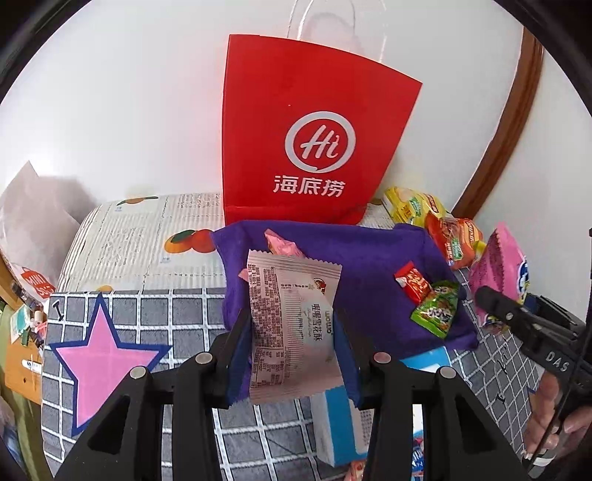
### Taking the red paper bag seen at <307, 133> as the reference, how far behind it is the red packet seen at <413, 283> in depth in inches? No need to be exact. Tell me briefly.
Depth difference is 3 in.

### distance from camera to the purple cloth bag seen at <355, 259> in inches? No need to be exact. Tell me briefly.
It's 13 in away.

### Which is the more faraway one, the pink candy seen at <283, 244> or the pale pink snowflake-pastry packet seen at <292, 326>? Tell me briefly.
The pink candy is farther.

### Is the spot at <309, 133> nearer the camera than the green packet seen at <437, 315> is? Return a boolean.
True

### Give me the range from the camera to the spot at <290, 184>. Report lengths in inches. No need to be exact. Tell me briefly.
It's about 11 in away.

